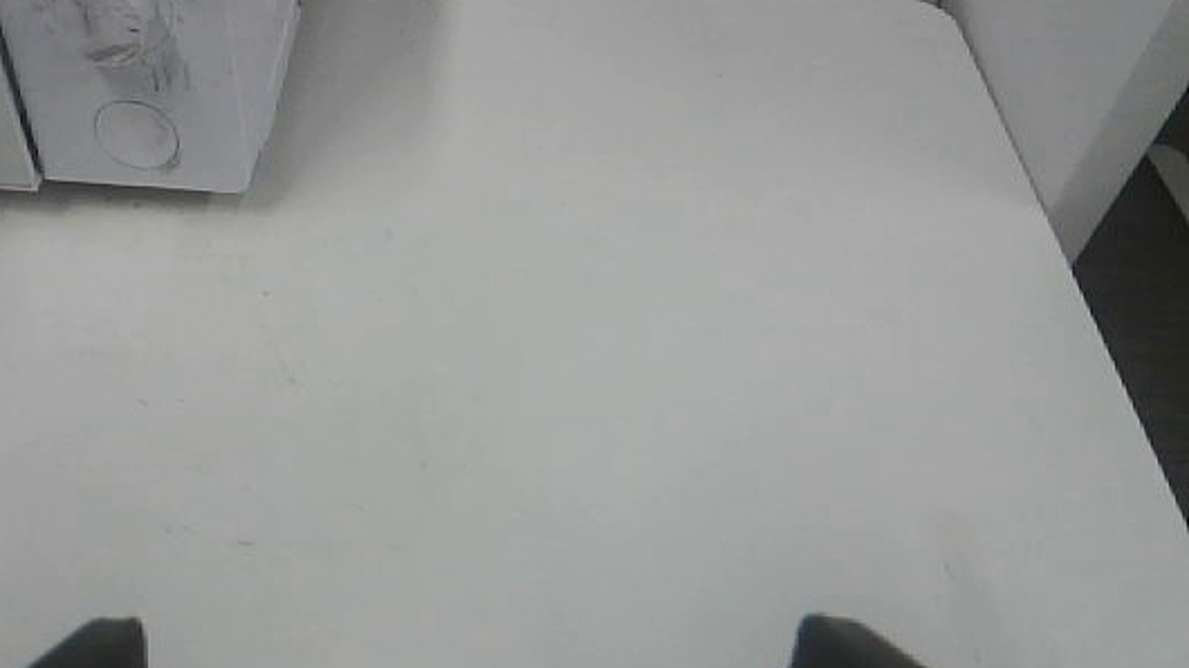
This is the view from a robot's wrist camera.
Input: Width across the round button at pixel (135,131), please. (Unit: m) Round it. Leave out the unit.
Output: 0.04
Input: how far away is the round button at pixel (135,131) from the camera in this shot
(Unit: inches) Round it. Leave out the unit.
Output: 19
